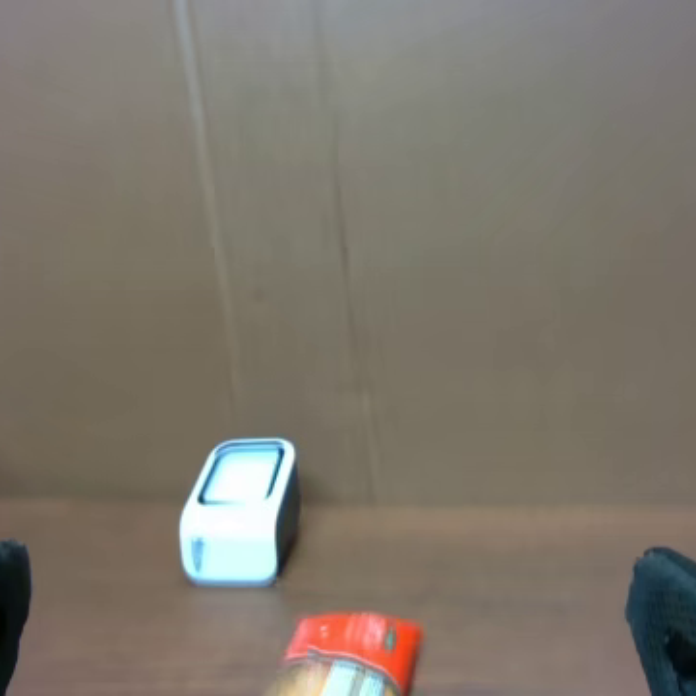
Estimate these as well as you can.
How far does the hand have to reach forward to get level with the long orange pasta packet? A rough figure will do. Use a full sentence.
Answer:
Along where the gripper points, the separation between its tips and the long orange pasta packet is 8 inches.
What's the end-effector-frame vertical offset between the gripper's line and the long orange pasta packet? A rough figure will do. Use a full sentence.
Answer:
In the gripper frame, the vertical correction needed to align with the long orange pasta packet is 10 inches down.
